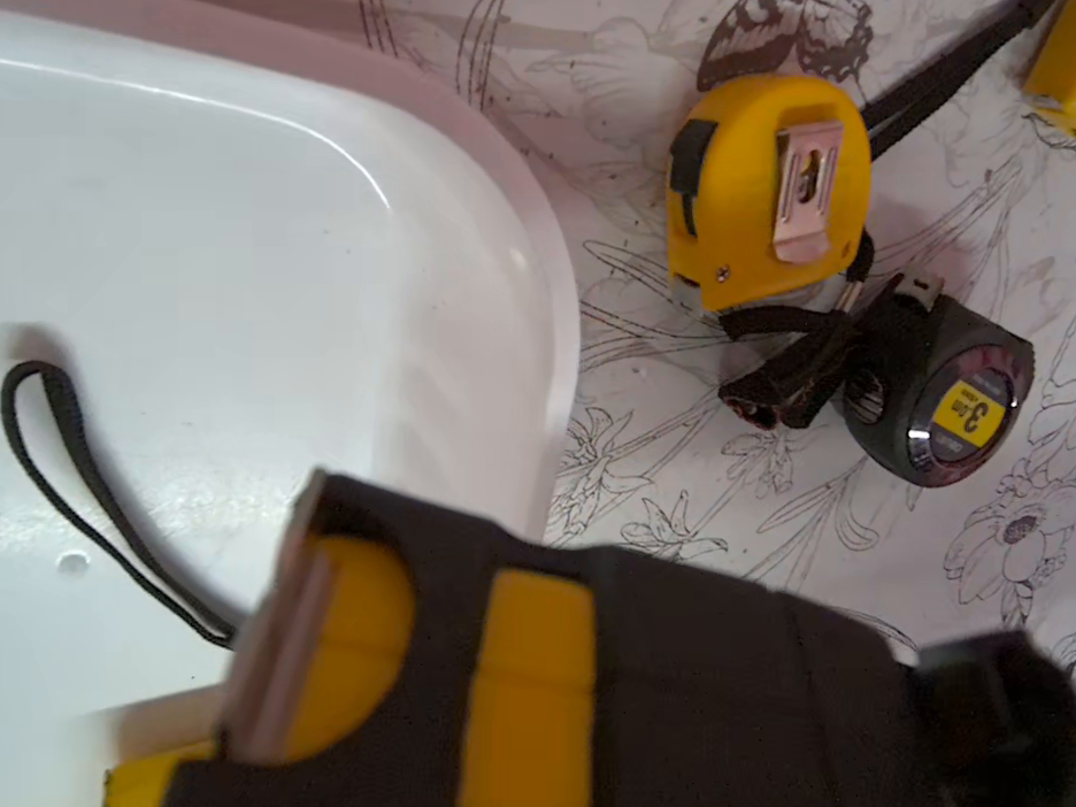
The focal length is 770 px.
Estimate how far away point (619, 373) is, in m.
0.229
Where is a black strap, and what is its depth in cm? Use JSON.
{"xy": [163, 585], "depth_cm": 18.7}
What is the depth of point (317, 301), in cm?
18.2
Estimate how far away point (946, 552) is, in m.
0.347
